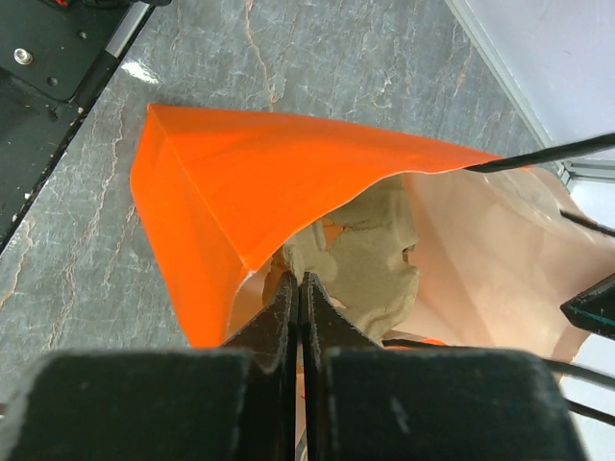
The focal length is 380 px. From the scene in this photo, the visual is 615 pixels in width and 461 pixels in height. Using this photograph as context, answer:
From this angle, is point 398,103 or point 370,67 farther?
point 398,103

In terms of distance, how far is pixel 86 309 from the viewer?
319 millimetres

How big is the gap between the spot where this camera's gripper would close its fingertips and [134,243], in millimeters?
231

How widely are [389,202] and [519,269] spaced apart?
0.095m

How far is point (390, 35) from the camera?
414 mm

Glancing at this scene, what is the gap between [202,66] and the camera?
1.059 ft

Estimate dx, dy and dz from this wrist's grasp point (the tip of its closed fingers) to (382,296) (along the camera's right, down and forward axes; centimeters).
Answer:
(4.2, 1.3, 4.8)

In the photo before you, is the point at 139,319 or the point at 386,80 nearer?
the point at 139,319

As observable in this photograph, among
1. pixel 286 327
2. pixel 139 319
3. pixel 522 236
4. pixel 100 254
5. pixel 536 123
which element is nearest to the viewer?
pixel 286 327

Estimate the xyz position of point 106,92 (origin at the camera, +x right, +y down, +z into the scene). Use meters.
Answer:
(-0.156, -0.109, 0.291)

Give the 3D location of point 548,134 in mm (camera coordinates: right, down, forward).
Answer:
(408, -162, 625)

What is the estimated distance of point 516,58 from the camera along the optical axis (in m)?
0.562

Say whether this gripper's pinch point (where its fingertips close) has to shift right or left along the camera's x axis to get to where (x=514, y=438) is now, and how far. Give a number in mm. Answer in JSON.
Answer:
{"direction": "right", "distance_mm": 19}

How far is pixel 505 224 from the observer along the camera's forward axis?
225mm

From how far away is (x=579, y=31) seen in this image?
1.558 feet

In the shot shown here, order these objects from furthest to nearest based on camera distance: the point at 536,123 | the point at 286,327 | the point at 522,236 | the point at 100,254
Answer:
the point at 536,123, the point at 100,254, the point at 522,236, the point at 286,327

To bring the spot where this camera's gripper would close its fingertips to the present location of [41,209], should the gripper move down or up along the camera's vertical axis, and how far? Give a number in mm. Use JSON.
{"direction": "up", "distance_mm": 37}

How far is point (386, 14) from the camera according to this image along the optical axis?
0.406 m

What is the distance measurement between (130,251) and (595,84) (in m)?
0.650

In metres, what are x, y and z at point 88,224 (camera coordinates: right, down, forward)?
(-0.178, -0.006, 0.306)

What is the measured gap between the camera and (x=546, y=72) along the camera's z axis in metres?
0.561

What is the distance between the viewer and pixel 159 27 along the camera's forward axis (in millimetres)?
300

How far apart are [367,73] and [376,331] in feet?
1.034

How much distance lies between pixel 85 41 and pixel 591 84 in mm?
642

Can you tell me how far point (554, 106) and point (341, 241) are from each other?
0.609 m

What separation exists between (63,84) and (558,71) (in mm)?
631

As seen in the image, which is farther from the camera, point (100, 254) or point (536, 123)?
point (536, 123)
